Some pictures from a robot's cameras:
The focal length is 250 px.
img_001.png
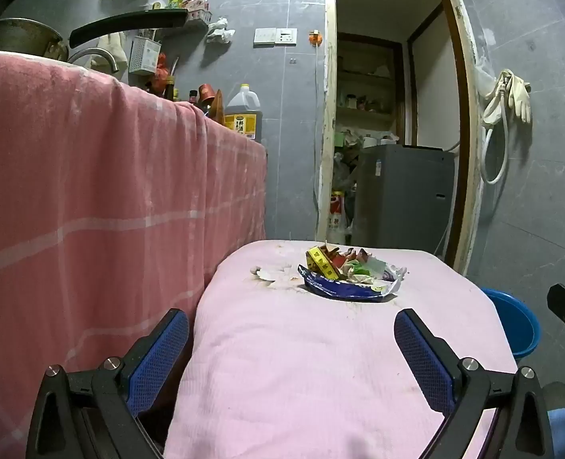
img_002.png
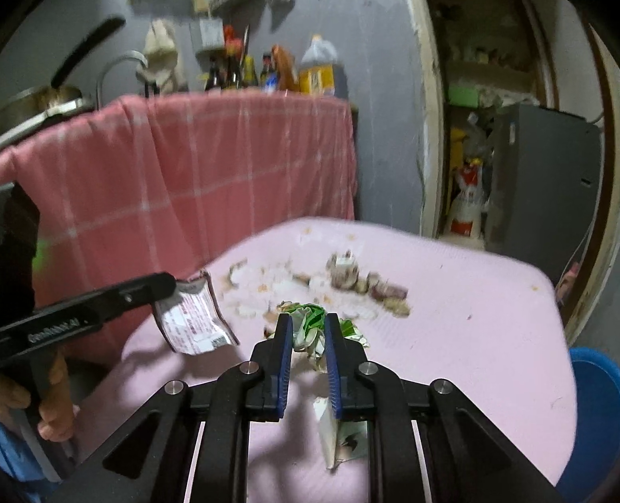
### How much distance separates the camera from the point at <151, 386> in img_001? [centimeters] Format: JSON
{"answer_cm": 6.7}

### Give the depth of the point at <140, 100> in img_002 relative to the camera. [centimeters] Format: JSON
{"answer_cm": 19.9}

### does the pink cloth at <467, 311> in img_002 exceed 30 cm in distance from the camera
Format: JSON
{"answer": false}

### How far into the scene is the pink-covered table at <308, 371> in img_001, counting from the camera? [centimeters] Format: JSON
{"answer_cm": 19.8}

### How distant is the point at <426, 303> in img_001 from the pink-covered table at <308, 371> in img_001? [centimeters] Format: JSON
{"answer_cm": 20.2}

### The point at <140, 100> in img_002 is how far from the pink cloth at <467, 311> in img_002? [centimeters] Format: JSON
{"answer_cm": 43.1}

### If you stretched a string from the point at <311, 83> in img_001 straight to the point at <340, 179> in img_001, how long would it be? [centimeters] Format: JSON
{"answer_cm": 112.7}

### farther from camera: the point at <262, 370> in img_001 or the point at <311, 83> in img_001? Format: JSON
{"answer": "point at <311, 83> in img_001"}

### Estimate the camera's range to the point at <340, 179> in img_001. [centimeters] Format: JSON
{"answer_cm": 188.5}

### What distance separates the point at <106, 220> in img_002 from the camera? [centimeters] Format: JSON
{"answer_cm": 20.9}

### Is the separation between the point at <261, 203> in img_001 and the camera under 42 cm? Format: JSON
{"answer": false}

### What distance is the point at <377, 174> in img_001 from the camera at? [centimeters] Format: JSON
{"answer_cm": 132.7}

